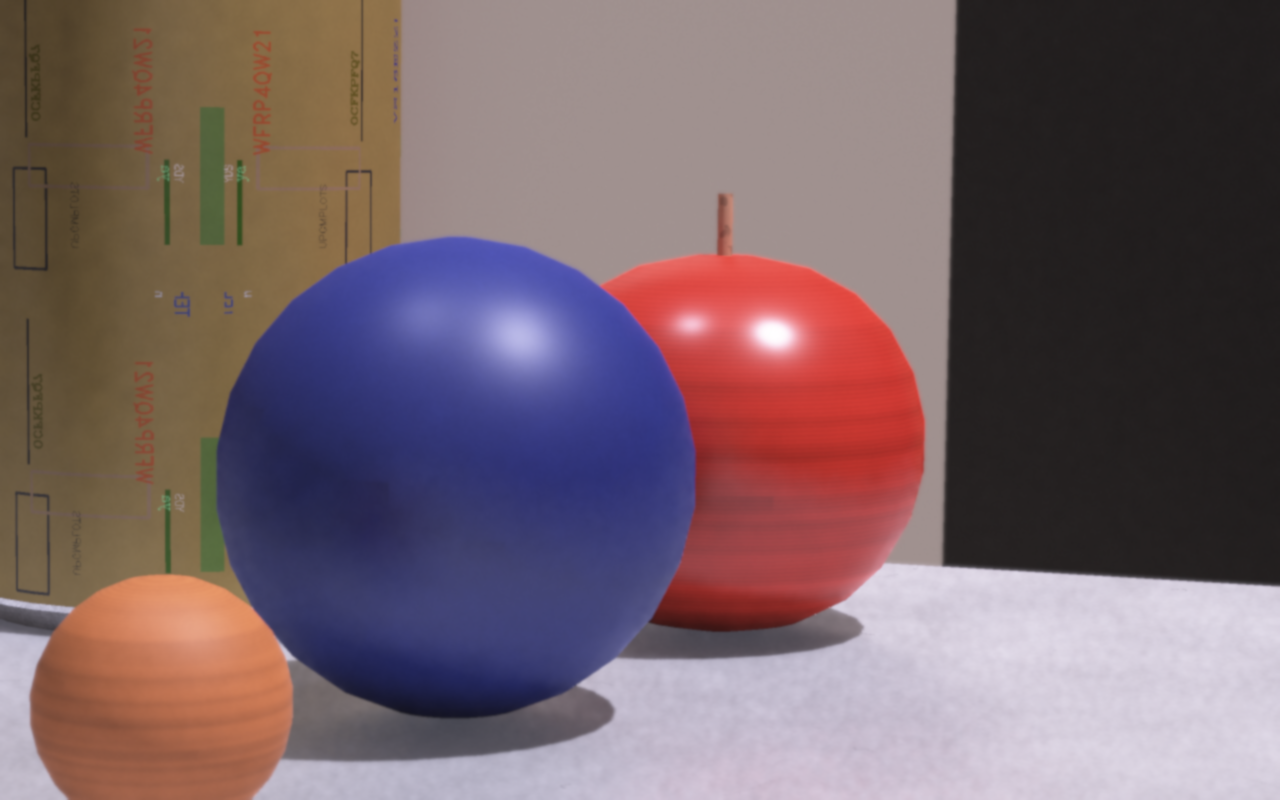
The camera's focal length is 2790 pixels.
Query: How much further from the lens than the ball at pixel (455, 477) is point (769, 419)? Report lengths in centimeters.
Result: 7.2 centimeters
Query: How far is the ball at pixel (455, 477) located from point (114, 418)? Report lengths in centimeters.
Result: 10.3 centimeters
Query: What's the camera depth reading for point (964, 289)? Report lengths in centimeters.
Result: 583.1 centimeters
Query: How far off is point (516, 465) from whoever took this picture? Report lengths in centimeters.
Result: 35.7 centimeters
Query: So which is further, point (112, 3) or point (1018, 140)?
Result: point (1018, 140)
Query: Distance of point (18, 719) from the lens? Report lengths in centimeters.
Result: 38.4 centimeters
